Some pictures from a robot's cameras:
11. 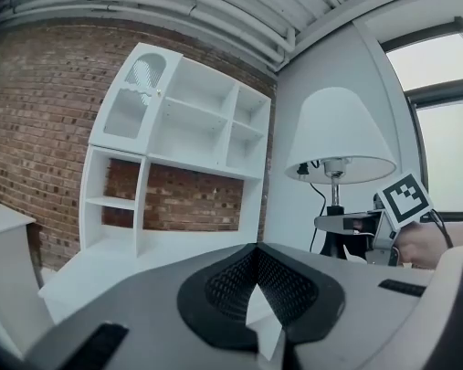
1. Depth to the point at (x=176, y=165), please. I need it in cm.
81.8 cm
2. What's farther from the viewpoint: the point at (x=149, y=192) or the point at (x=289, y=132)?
the point at (x=289, y=132)
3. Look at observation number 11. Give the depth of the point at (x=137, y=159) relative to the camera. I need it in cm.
65.5 cm
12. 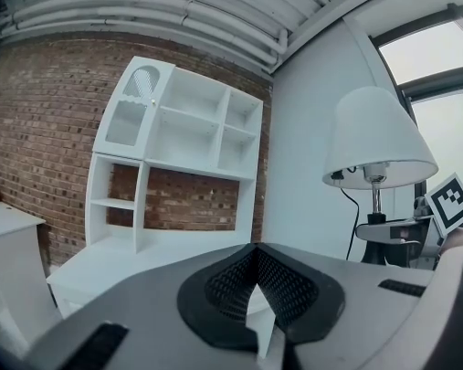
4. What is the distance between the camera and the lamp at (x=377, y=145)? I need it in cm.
11.8 cm
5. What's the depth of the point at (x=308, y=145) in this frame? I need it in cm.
89.9 cm
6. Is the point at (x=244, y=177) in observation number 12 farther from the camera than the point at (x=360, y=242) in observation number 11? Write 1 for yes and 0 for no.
1
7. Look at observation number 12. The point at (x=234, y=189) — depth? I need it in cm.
119.6 cm
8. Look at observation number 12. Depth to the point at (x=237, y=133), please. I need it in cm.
95.2 cm
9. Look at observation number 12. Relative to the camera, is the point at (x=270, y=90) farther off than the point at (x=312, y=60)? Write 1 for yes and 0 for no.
1
